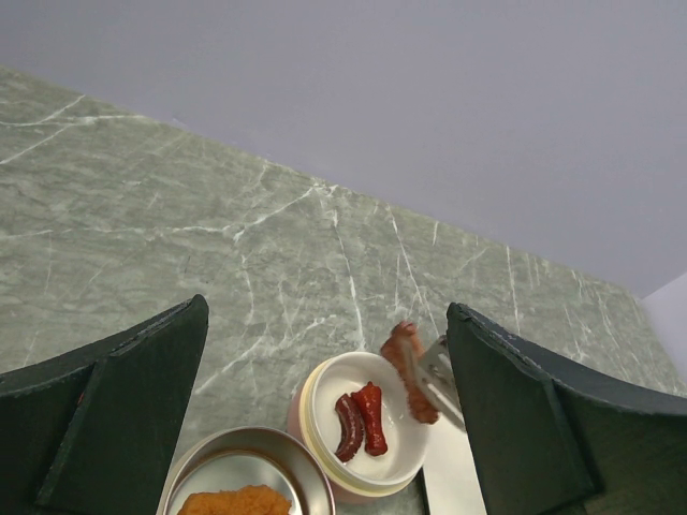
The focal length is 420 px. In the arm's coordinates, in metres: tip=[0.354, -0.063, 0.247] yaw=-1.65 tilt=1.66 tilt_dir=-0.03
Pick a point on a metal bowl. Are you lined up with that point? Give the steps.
Metal bowl: at (234, 458)
Where the gripper would land if lowered straight down: (193, 485)
Error right in the picture ≈ 0.024 m
Error up in the picture ≈ 0.022 m
Picture right, in the arm's axes = (cos(yaw), sin(yaw)) = (cos(-1.65), sin(-1.65)) = (-0.079, -0.997)
Picture up, in the arm's axes = (-sin(yaw), cos(yaw)) = (0.997, -0.079)
Move = error right × picture right + error up × picture up = 0.024 × (-0.079, -0.997) + 0.022 × (0.997, -0.079) = (0.020, -0.026) m
Goal = tip + move = (0.354, -0.063) + (0.020, -0.026) = (0.374, -0.089) m
Distance to move = √(0.020² + (-0.026)²) = 0.033 m
Lined up (within 0.02 m)? 0.033 ≥ 0.02, so no
